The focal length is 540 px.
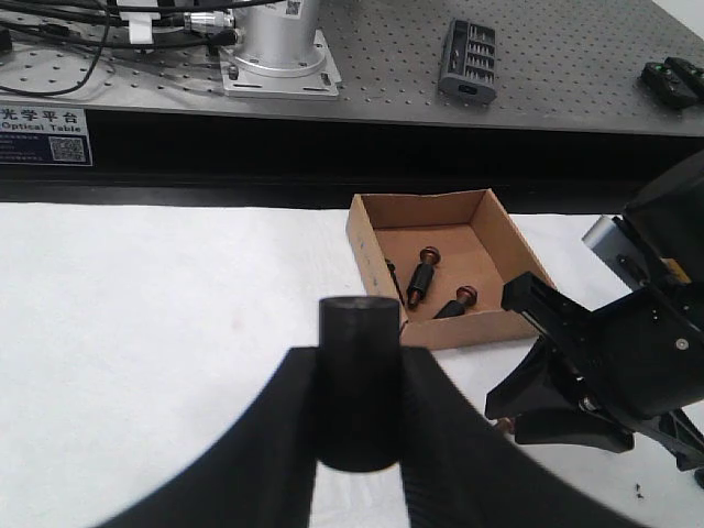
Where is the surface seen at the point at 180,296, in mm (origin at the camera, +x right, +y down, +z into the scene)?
(-141, 46, 448)

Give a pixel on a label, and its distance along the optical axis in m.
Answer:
(43, 134), 0.531 m

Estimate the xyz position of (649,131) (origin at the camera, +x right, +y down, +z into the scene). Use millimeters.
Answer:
(376, -138, 695)

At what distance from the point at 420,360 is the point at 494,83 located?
24.23 inches

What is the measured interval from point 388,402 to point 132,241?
42.2 centimetres

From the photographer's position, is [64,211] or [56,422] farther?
[64,211]

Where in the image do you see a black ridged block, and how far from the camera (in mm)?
(470, 61), 690 mm

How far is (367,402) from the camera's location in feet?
0.350

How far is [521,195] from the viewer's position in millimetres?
656

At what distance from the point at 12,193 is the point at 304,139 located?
290mm

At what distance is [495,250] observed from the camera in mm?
538

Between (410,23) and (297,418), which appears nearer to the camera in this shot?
(297,418)

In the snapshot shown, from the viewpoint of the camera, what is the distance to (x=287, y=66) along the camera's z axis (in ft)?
1.960

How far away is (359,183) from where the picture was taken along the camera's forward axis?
0.634 m

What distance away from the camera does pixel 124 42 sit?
0.567m

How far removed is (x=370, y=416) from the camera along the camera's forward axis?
0.107m

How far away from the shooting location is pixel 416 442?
94 mm

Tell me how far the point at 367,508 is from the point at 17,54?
530mm

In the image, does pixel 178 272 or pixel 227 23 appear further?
pixel 227 23
